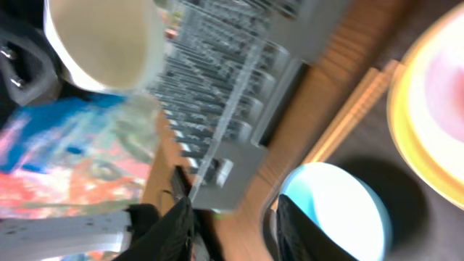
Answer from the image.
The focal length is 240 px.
### Is the yellow plate seen at (429, 170) left or right of the gripper, and by how much?
Right 17.9 cm.

### Looking down the gripper's axis, how far ahead of the tips is the yellow plate seen at (429, 170)?
10.4 cm.

